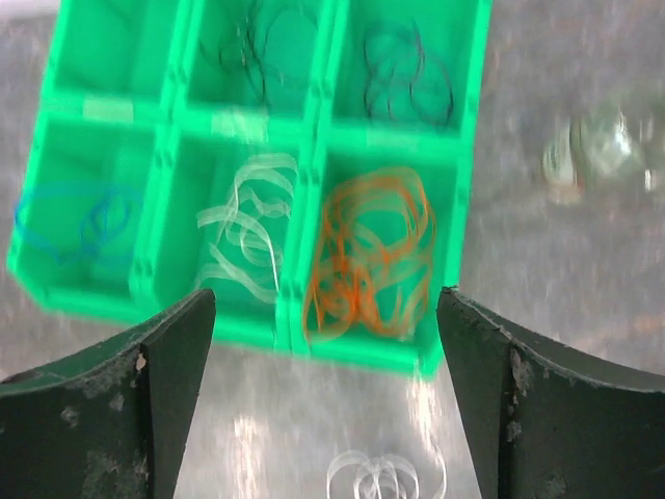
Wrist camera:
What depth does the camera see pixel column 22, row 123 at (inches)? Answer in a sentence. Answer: Pixel column 22, row 123 is at a depth of 17.0 in.
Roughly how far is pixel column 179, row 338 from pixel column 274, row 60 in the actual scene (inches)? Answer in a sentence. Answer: As the crow flies, pixel column 179, row 338 to pixel column 274, row 60 is 14.2 in.
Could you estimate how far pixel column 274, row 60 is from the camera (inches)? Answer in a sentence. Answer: Pixel column 274, row 60 appears at a camera distance of 15.9 in.
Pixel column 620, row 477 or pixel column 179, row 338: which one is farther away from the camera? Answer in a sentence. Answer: Between pixel column 620, row 477 and pixel column 179, row 338, the object deeper in the scene is pixel column 179, row 338.
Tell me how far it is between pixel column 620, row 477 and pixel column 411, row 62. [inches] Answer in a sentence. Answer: The distance from pixel column 620, row 477 to pixel column 411, row 62 is 15.6 in.
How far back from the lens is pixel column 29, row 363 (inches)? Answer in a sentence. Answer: Along the camera's viewing axis, pixel column 29, row 363 is 16.0 in out.
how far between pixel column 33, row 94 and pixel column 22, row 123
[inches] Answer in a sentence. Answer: The segment joining pixel column 33, row 94 and pixel column 22, row 123 has a length of 1.3 in.
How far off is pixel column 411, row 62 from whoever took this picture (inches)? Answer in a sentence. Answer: The range from the camera to pixel column 411, row 62 is 15.4 in.
